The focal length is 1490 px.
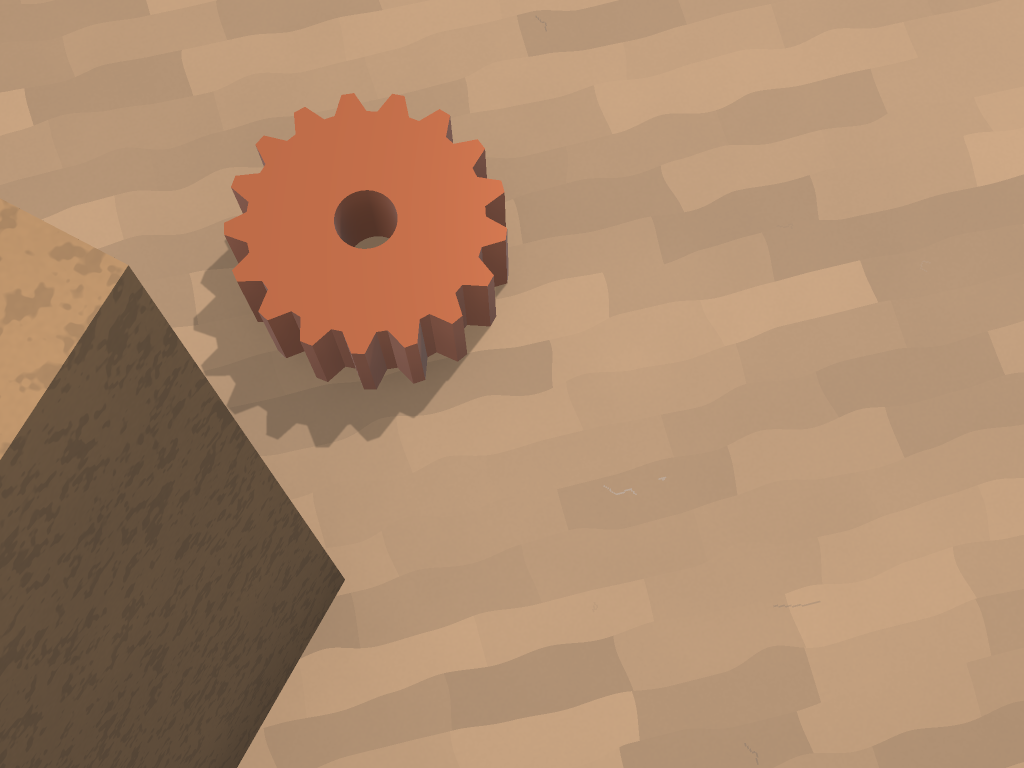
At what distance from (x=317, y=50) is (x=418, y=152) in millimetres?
51

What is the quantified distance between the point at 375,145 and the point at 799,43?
4.01 inches

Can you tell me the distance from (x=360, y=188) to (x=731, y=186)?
0.08m

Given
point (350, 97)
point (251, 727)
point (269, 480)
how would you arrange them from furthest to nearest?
point (350, 97)
point (251, 727)
point (269, 480)

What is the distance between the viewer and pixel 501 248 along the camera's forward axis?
299 millimetres

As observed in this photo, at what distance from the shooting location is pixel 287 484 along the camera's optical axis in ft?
1.00

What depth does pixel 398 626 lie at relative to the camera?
0.974 ft

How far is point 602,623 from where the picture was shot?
297mm

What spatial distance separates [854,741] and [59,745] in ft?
0.54

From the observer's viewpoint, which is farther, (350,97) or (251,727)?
(350,97)

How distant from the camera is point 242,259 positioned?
308mm

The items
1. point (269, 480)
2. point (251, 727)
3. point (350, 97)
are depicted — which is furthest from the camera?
point (350, 97)

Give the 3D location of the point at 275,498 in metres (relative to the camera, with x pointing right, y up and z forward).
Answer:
(-0.035, -0.017, 0.222)

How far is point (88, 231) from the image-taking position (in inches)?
12.72

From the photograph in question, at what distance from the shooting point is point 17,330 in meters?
0.14

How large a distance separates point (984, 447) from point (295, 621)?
14.4 centimetres

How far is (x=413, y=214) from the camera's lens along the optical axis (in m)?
0.30

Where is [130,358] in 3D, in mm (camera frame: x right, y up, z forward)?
(-38, 3, 148)

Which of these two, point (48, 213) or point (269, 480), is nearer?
point (269, 480)

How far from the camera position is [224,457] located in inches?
7.50

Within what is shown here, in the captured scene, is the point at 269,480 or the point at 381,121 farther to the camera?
the point at 381,121

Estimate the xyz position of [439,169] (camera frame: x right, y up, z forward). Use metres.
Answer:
(-0.015, 0.043, 0.300)

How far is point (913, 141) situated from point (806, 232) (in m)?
0.03
